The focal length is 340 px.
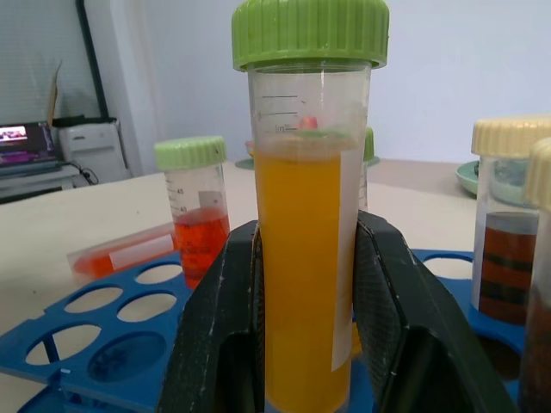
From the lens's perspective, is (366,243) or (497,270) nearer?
(366,243)

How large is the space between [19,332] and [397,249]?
164mm

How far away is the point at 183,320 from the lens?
0.202 feet

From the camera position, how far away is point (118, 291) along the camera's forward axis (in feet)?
0.63

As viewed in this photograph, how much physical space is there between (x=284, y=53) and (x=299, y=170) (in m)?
0.02

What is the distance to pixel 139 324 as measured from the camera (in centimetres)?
14.9

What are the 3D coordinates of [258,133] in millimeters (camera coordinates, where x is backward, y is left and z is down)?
(-78, 3, -16)

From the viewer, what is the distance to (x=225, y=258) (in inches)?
2.95

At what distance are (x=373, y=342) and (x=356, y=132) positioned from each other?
0.04 metres

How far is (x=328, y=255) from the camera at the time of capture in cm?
7.8

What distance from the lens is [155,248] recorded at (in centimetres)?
31.4

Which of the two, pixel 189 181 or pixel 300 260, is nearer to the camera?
pixel 300 260

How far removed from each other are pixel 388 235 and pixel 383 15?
0.05 metres

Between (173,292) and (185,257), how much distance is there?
19 millimetres

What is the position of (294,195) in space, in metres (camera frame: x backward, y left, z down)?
(-0.075, -0.005, -0.002)

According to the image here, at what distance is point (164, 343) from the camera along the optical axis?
13.8 cm

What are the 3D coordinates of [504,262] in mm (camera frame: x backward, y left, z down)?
(-136, -94, 24)

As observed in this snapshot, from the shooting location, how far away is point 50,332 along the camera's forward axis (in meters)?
0.15

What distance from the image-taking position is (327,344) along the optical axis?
86 mm

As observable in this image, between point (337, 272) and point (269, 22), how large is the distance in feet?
0.18

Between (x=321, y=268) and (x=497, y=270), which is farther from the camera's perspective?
(x=497, y=270)
